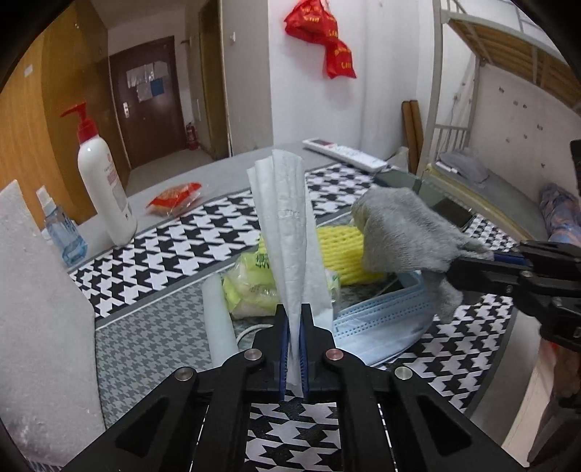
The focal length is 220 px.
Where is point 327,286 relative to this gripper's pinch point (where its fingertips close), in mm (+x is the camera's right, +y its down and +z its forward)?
(22, -14, 6)

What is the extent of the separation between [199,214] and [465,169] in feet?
5.007

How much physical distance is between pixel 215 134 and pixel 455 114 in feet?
8.499

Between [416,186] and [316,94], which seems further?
[316,94]

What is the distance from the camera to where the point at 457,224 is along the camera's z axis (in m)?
0.234

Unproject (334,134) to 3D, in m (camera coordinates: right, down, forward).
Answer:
(0.301, -0.841, 1.411)

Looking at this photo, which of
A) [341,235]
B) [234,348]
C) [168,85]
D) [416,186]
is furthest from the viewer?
[168,85]

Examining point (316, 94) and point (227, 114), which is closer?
point (316, 94)

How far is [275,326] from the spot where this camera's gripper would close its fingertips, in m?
0.032

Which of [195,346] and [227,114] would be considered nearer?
[195,346]

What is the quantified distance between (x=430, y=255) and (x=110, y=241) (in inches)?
14.44

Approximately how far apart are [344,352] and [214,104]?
9.038 ft

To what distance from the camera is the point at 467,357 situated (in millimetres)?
126

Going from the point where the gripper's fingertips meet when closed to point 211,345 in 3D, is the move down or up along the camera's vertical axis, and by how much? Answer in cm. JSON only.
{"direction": "down", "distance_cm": 3.1}

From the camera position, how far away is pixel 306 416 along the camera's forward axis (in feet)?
0.372

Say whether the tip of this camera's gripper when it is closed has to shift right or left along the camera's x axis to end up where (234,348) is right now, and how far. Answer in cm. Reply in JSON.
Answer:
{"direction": "left", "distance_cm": 3.9}

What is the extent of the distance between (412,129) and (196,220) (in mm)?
2246

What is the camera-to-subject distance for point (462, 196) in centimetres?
97.0

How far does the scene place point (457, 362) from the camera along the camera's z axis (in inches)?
4.93

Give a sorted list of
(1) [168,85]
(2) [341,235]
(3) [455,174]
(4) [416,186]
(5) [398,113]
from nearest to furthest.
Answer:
(2) [341,235]
(4) [416,186]
(3) [455,174]
(5) [398,113]
(1) [168,85]

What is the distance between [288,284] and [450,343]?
15.0 centimetres

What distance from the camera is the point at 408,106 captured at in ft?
5.190

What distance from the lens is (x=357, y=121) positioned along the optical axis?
1440mm

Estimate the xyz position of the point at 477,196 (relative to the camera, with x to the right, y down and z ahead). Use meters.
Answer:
(1.048, -0.317, 0.910)

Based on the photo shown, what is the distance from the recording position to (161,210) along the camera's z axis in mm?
272

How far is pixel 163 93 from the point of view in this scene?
2316 mm

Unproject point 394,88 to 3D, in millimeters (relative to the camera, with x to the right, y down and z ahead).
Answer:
(888, -1430, 1398)
